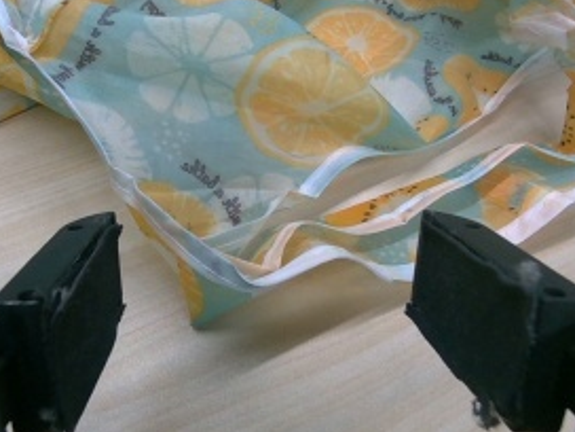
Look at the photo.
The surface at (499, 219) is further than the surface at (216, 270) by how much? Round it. The depth gap between the surface at (216, 270) and the farther surface at (499, 219) is 6 cm.
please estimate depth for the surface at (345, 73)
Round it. The surface at (345, 73) is at a depth of 13 cm.
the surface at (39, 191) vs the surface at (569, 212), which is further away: Of the surface at (39, 191) and the surface at (569, 212), the more distant from the viewpoint is the surface at (569, 212).
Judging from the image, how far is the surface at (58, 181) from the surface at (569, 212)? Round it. Going straight from the surface at (58, 181) to the surface at (569, 212) covers 19 cm.
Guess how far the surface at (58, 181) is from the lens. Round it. The surface at (58, 181) sits 16 cm from the camera.
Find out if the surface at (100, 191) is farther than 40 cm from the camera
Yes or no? no
